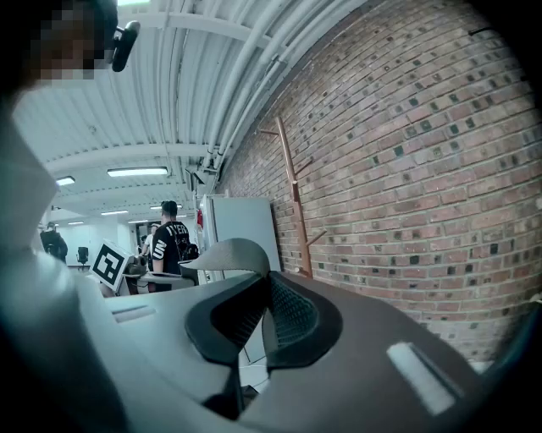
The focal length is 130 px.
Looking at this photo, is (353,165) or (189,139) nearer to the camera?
(353,165)

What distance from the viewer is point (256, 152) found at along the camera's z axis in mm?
1401

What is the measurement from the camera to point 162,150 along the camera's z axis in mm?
1632

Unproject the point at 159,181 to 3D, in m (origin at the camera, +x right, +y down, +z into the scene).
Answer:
(-3.184, -0.864, 2.874)

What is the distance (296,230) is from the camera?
3.150 ft

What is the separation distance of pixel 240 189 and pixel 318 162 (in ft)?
4.593

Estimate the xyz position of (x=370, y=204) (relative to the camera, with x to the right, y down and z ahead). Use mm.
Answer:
(466, -36, 517)

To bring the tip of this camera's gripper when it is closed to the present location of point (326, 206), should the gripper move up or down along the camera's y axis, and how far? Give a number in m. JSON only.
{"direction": "up", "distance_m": 0.083}

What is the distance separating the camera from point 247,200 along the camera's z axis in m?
1.008

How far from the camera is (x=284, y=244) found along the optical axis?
109.6 centimetres

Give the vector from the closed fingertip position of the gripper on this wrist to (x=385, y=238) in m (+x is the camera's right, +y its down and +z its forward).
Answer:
(0.525, 0.071, 0.356)

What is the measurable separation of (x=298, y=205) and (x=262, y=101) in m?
1.366

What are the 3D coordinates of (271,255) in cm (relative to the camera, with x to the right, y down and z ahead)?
(-0.5, 36.9, 103.1)

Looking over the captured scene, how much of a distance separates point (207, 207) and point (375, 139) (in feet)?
3.417

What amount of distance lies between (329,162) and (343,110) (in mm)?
315

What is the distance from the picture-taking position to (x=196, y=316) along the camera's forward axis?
0.047m

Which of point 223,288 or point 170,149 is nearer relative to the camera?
point 223,288

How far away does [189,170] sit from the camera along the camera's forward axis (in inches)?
94.78

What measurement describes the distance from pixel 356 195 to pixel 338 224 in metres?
0.189

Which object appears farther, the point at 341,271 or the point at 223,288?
the point at 341,271

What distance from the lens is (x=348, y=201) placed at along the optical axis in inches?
24.03

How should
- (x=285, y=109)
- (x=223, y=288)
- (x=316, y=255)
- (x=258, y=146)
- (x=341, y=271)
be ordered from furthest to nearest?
(x=258, y=146)
(x=285, y=109)
(x=316, y=255)
(x=341, y=271)
(x=223, y=288)

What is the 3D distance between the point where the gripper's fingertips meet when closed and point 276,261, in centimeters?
101.6

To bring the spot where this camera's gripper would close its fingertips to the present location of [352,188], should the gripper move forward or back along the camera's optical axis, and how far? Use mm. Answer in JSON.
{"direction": "forward", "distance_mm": 478}

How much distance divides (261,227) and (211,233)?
1.289 ft

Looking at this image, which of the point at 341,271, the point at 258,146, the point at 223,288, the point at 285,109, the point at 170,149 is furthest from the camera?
the point at 170,149

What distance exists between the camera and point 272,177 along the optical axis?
1.169 metres
